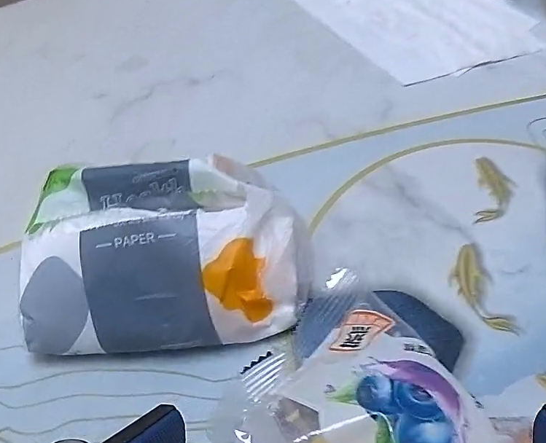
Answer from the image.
Q: What's the difference between how far the spot at pixel (289, 8) is and how far the spot at pixel (525, 194) is from the camera in millimeters? Use a full sentence.
A: The depth of the spot at pixel (289, 8) minus the depth of the spot at pixel (525, 194) comes out to 138mm.
Q: In this image, is the spot at pixel (422, 420) over 80mm away from the camera? Write 1 for yes and 0 for no.
A: 1
Q: Depth to the spot at pixel (402, 138), please. Give it in millimeters. Use a full sentence.
A: In this image, the depth of the spot at pixel (402, 138) is roughly 298mm.
Q: Please identify which of the spot at pixel (474, 208) and the spot at pixel (211, 57) is nearest the camera. Use a full sentence.
A: Out of the spot at pixel (474, 208) and the spot at pixel (211, 57), closest to the camera is the spot at pixel (474, 208).
Q: Estimate, in the real 3D scene, the distance from the spot at pixel (422, 420) to the spot at pixel (289, 8). Give it in millimeters. Use a full sentence.
A: From the spot at pixel (422, 420) to the spot at pixel (289, 8) it is 351mm.
Q: camera to the spot at pixel (335, 229) distance pls
Give it in millimeters. Use a full sentence.
A: From where the picture was taken, the spot at pixel (335, 229) is about 251mm away.
Q: how far away is the spot at pixel (525, 194) from the spot at pixel (474, 208)
Give it in millimeters. Use a full sentence.
A: Between the spot at pixel (474, 208) and the spot at pixel (525, 194), the distance is 36mm.
